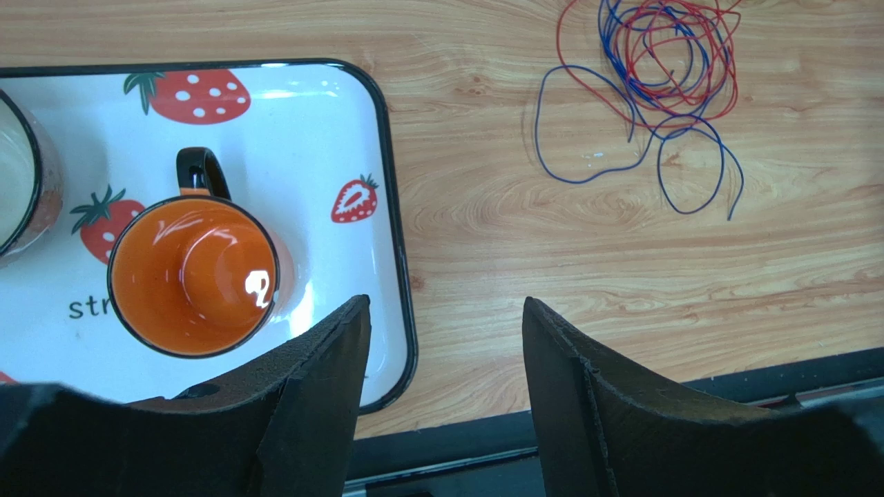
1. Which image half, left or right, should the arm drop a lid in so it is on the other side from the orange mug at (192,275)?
right
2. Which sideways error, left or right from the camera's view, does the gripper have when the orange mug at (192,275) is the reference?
right
